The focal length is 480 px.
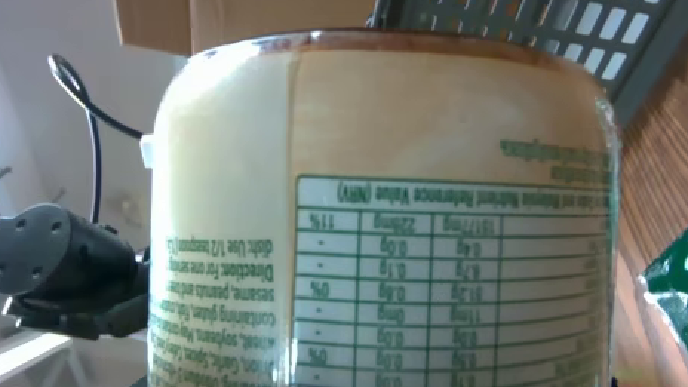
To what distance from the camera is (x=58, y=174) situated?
2813mm

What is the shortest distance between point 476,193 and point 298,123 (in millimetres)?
22

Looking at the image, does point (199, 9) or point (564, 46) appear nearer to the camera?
point (564, 46)

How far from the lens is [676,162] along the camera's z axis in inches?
15.59

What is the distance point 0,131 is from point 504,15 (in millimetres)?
3014

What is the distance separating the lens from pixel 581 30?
0.406m

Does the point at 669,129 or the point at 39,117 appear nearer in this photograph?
the point at 669,129

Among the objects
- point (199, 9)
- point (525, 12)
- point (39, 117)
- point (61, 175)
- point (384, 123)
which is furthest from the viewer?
point (61, 175)

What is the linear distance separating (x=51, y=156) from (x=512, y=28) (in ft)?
9.619

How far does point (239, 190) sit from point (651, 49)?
1.590 feet

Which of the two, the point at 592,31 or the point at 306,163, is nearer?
the point at 306,163

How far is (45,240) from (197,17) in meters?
0.729

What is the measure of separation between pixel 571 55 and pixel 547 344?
1.415 ft

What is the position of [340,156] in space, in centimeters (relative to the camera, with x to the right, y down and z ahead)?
(0.0, -0.4, 5.4)

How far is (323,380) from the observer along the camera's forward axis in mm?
53

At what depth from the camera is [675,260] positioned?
354 mm

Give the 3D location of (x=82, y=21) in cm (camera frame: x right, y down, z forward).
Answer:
(-121.2, -80.1, 231.9)

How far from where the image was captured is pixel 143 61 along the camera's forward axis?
2.394 m

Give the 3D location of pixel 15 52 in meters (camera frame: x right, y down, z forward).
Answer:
(-1.583, -0.682, 2.430)

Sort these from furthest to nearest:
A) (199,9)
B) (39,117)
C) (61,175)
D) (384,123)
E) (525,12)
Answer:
(61,175)
(39,117)
(199,9)
(525,12)
(384,123)

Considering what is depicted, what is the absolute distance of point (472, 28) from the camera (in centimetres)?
40.7

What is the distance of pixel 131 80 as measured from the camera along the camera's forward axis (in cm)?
246.2

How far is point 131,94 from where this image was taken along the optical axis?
249.7 cm
